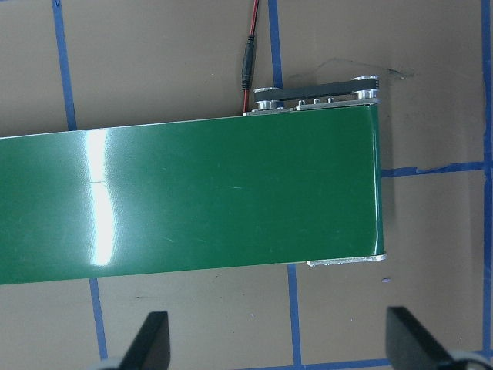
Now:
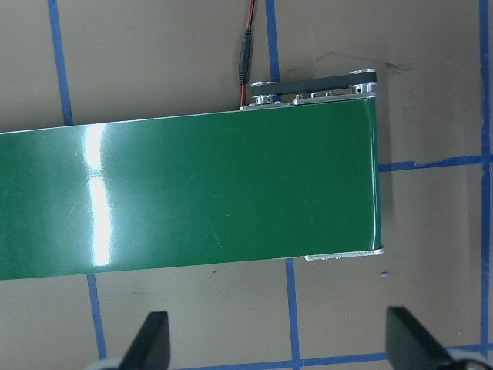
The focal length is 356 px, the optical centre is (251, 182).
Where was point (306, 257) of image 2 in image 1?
[308, 262]
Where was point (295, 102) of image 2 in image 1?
[298, 107]
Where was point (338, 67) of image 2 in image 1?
[341, 73]
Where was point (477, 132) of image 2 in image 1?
[479, 138]
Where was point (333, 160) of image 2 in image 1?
[335, 166]
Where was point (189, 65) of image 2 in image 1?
[193, 71]
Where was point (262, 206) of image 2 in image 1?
[264, 211]
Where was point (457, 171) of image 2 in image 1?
[459, 177]
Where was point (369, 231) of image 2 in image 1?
[371, 237]
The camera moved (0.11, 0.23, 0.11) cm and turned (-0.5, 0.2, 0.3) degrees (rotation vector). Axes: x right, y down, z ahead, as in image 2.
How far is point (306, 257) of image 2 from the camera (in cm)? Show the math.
Match in image 1: (308, 262)
Lens distortion: small
Corrected for the turn = (308, 262) rotated by (0.5, -0.2, -0.3) degrees = (307, 258)
Shift in x = 307 - 306 = 1 px, too small to triangulate
Depth by eye: about 36.5 cm
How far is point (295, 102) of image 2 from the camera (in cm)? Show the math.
Match in image 1: (298, 107)
Lens distortion: small
Corrected for the turn = (298, 107) rotated by (0.5, -0.2, -0.3) degrees = (296, 104)
Shift in y = 104 - 102 = 2 px, too small to triangulate
Depth by eye: about 34.1 cm
